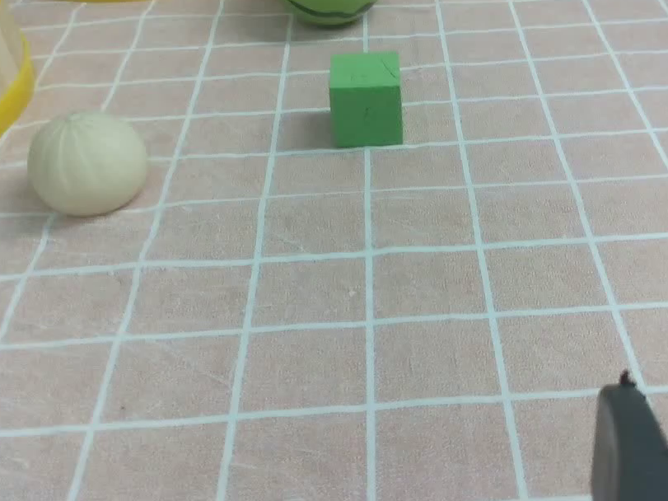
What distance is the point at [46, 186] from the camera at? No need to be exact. 347 mm.
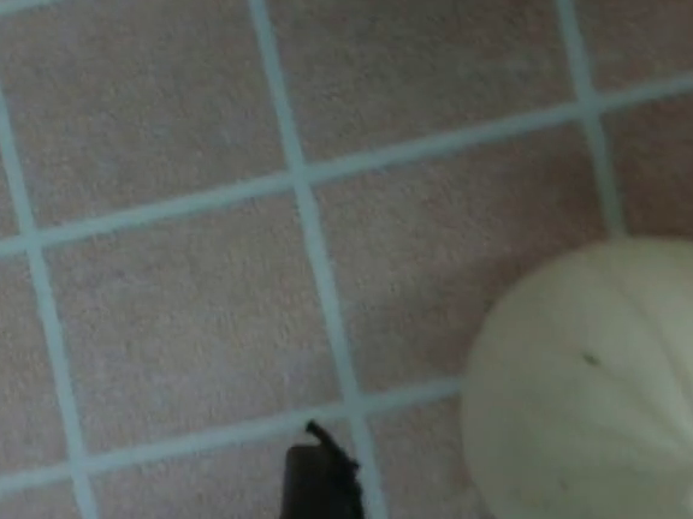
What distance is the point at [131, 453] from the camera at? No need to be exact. 177 mm.
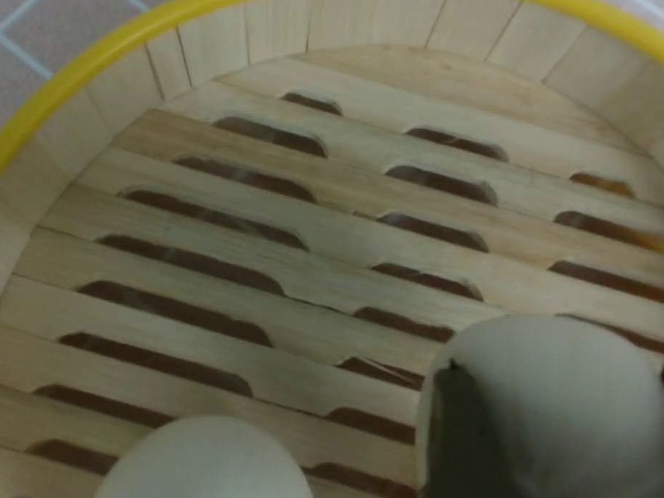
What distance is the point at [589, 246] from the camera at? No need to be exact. 195 mm.
